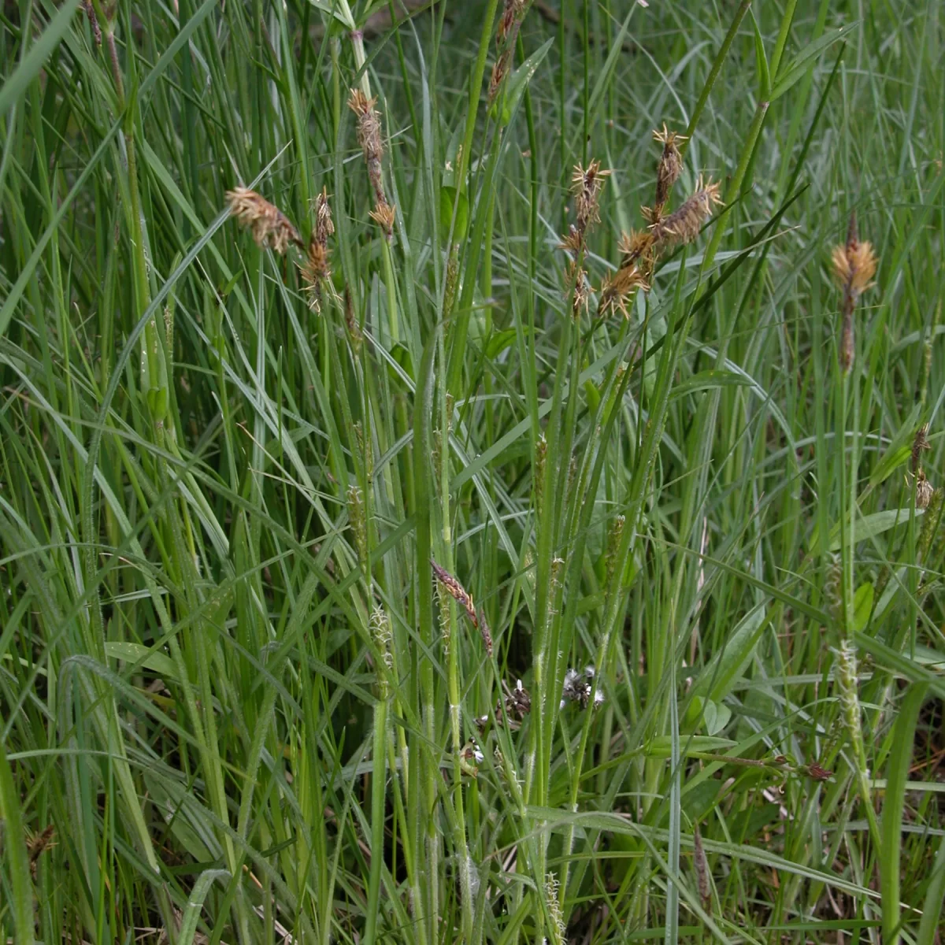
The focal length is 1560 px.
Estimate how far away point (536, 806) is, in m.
0.413
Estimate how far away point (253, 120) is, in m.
0.548
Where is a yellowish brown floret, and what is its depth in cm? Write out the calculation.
Pixel: (263, 219)
Edges: (228, 190), (302, 246)
Size in pixels = √((302 - 228)² + (246 - 190)²) = 93 px
Real size ≈ 1.9 cm
Depth = focal length · real size / size in pixels = 1560 · 1.9 / 93 = 31.9 cm
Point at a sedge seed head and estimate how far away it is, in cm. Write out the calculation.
Pixel: (667, 165)
Edges: (661, 212), (671, 131)
Size in pixels = √((671 - 661)² + (212 - 131)²) = 82 px
Real size ≈ 1.9 cm
Depth = focal length · real size / size in pixels = 1560 · 1.9 / 82 = 36.1 cm
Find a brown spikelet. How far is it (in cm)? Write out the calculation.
Pixel: (851, 283)
Edges: (846, 372), (855, 213)
Size in pixels = √((855 - 846)² + (372 - 213)²) = 159 px
Real size ≈ 3.2 cm
Depth = focal length · real size / size in pixels = 1560 · 3.2 / 159 = 31.4 cm
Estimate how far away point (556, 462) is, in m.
0.378
